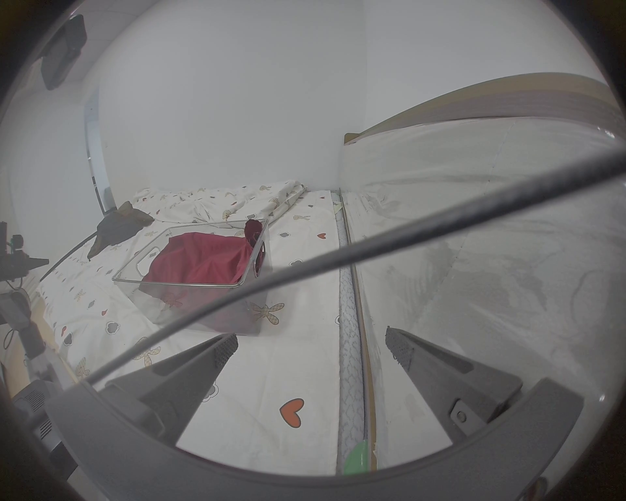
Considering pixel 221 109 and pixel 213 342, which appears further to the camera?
pixel 221 109

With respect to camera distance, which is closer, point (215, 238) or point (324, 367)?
point (324, 367)

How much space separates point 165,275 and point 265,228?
25.4 cm

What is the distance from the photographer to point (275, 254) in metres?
0.529

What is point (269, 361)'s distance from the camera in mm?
255

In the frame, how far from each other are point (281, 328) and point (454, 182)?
1.110 feet

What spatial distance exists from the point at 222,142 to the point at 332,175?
885 mm

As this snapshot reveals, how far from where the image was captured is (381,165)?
23.6 cm

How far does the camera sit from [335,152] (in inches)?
42.95

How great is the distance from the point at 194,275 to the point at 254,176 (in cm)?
108.4

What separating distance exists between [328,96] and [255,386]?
143.2 cm

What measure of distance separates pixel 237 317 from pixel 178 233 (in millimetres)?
313

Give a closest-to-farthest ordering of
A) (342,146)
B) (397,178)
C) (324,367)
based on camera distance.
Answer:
(397,178)
(324,367)
(342,146)

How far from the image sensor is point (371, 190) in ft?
0.970

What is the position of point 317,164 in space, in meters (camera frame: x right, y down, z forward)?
(0.030, -0.632, 1.138)

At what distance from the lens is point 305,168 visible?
115.6 cm

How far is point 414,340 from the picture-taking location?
0.073m

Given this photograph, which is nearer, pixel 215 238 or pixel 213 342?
pixel 213 342

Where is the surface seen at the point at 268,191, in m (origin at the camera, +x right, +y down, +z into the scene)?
(-0.296, -0.395, 1.059)

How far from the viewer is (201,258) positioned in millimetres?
378

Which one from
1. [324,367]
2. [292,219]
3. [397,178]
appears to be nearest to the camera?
[397,178]

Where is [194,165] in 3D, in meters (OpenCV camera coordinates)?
(-1.005, -0.727, 1.153)

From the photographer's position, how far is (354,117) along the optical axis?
0.955m
